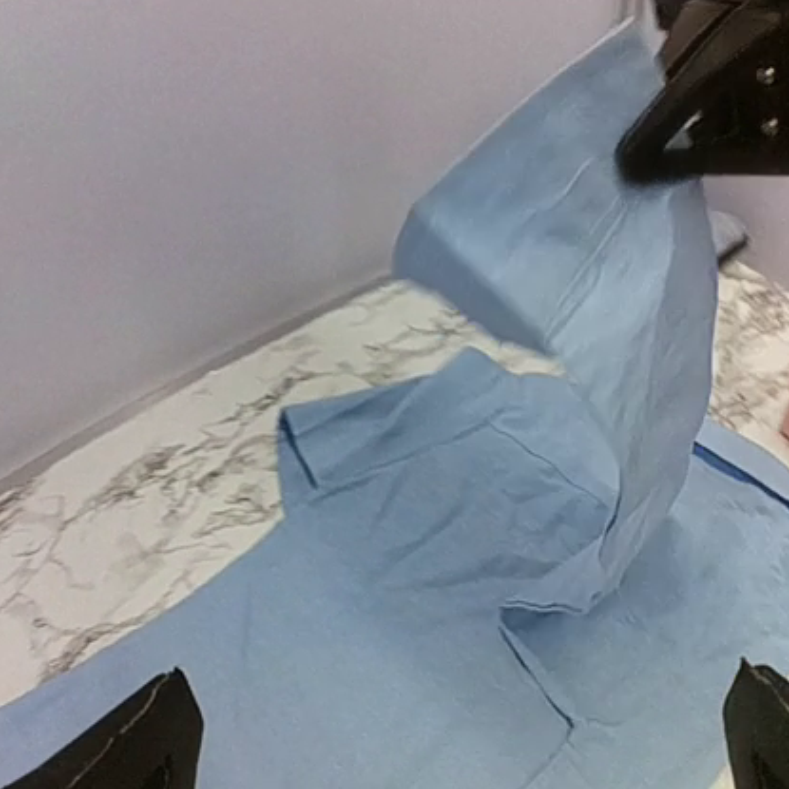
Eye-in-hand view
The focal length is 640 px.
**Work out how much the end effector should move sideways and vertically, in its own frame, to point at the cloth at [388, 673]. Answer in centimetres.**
Go 4.7 centimetres to the left and 25.0 centimetres down.

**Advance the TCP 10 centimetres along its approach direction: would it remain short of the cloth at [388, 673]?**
Yes

